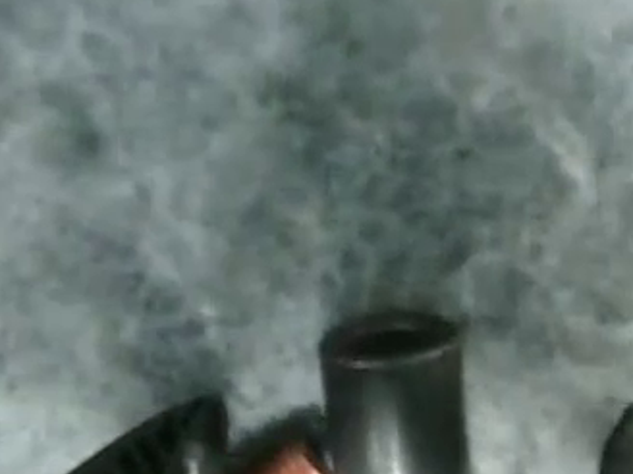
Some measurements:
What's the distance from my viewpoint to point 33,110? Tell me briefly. 101 millimeters or so.
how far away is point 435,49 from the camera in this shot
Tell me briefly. Looks like 107 millimeters.
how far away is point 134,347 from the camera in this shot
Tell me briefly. Close to 109 millimeters.
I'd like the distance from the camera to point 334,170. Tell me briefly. It's about 108 millimeters away.
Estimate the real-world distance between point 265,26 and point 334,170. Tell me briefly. About 19 millimeters, straight-line.
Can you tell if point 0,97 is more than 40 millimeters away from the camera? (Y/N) Y
